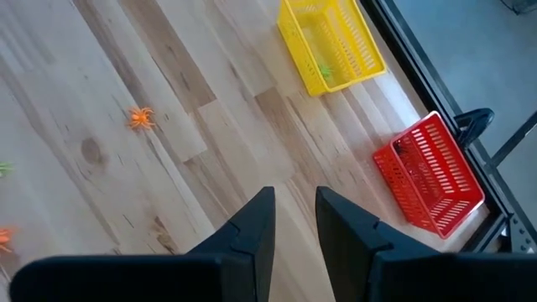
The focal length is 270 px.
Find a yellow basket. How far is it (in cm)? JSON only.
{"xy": [321, 24], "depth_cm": 43.4}
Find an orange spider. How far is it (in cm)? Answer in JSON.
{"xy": [140, 114], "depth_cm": 31.4}
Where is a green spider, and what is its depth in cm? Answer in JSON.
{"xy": [6, 168], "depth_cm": 26.4}
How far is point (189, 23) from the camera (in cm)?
36.0
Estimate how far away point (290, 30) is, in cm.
37.3
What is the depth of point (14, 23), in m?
0.291
